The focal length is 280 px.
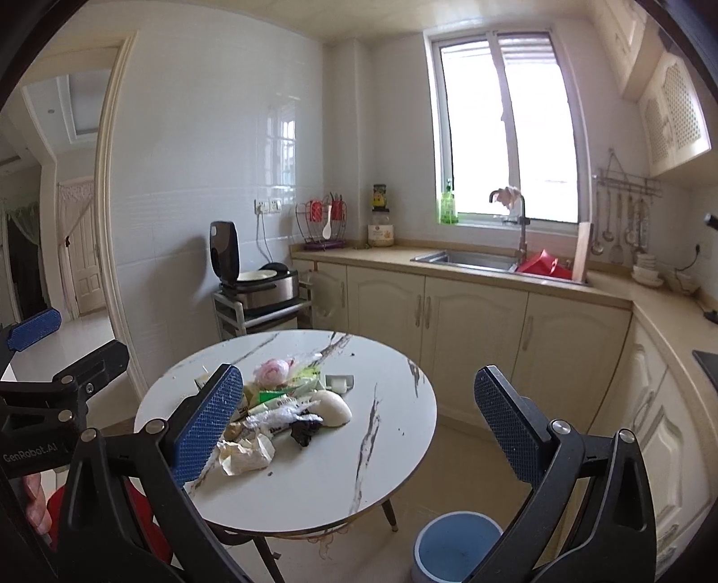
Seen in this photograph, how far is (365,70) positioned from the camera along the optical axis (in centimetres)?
153.2

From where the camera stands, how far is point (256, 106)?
126.8 cm

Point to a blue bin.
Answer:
(458, 552)

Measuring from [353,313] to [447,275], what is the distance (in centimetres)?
53.7

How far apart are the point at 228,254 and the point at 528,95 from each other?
73.32 inches

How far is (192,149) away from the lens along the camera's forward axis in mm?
1055

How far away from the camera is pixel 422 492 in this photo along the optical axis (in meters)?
0.834

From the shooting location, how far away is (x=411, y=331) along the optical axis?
47.32 inches

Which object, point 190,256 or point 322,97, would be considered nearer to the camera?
point 190,256

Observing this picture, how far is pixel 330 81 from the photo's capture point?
1594mm

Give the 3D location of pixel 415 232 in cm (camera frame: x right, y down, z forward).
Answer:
(37.9, -33.9, 168.5)

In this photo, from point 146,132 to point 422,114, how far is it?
5.143ft

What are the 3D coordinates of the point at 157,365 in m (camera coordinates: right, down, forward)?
(-0.967, 0.385, 1.054)

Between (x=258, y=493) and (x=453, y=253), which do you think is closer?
(x=258, y=493)

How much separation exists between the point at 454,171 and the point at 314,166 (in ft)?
2.940

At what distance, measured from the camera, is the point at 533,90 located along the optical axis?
1075mm

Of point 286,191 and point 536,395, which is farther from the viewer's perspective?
point 286,191

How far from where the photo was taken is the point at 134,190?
88.1cm
